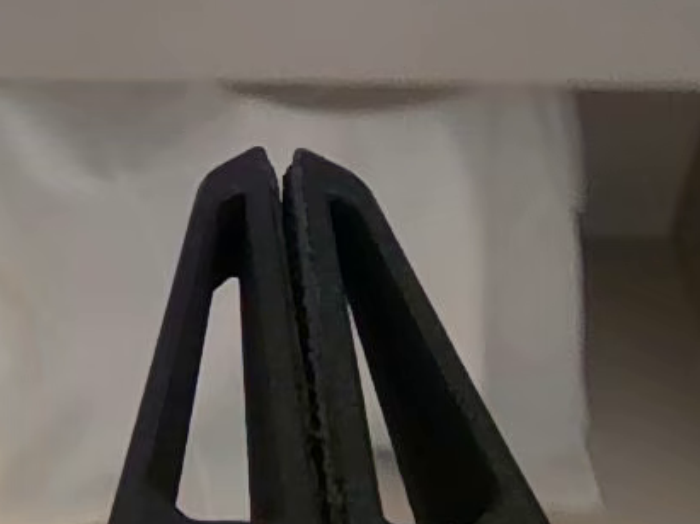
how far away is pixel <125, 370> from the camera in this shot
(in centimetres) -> 74.6
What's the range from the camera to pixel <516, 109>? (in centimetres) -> 68.4
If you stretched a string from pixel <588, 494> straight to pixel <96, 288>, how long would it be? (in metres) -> 0.382
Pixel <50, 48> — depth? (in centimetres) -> 49.9
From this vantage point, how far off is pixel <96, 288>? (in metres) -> 0.717
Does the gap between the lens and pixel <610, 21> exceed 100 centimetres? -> nope
